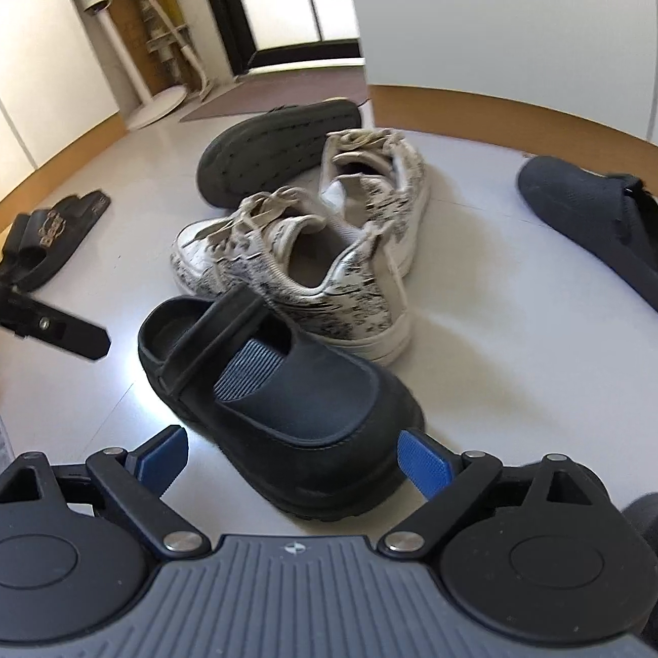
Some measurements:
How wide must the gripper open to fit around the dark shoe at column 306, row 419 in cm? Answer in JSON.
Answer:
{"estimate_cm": 10.1}
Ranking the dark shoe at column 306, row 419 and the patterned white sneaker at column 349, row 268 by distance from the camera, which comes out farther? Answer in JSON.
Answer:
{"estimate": "patterned white sneaker"}
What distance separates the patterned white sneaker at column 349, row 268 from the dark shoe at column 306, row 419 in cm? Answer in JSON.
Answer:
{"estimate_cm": 10.2}
